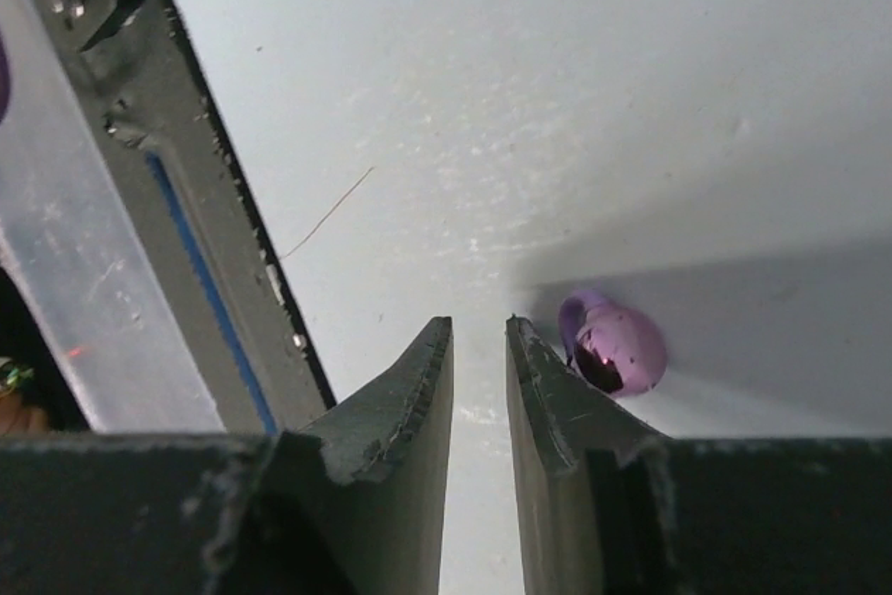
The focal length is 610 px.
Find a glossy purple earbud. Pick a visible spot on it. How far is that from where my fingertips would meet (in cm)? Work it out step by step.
Where the fingertips would meet: pixel (479, 328), depth ≈ 14.9 cm
Glossy purple earbud: pixel (611, 334), depth ≈ 12.7 cm
Ahead = object depth − fingertip depth = 12.7 − 14.9 = -2.2 cm
Right of the fingertips ≈ 2.8 cm
Down from the fingertips ≈ -0.1 cm
Distance = √(ahead² + right² + down²) = √((-2.2)² + 2.8² + (-0.1)²) = 3.6 cm
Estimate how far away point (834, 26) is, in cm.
8.6
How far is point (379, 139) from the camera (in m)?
0.16
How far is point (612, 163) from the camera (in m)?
0.12
